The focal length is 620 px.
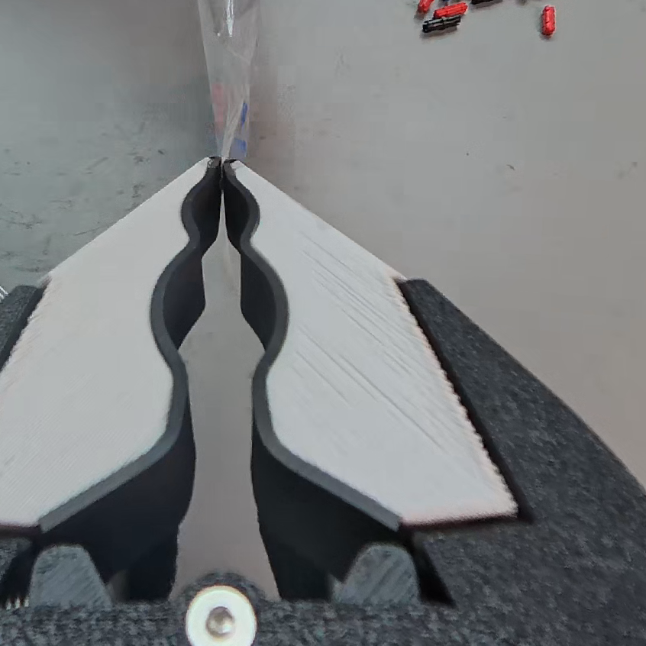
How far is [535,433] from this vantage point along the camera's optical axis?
81 millimetres

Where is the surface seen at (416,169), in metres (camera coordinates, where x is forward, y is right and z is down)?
(0.235, 0.034, -0.060)

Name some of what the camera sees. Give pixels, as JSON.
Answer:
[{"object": "clear plastic bag", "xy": [228, 2]}]

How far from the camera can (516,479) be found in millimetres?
75

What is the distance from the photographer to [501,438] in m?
0.079

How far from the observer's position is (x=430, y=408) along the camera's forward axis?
0.268 feet

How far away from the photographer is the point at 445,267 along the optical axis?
0.725 feet

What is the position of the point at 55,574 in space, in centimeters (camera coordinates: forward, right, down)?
(5.9, -2.6, 2.3)

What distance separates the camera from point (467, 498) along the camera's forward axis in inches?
2.86

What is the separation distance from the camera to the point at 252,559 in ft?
0.585

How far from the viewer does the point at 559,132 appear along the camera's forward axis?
0.826 ft
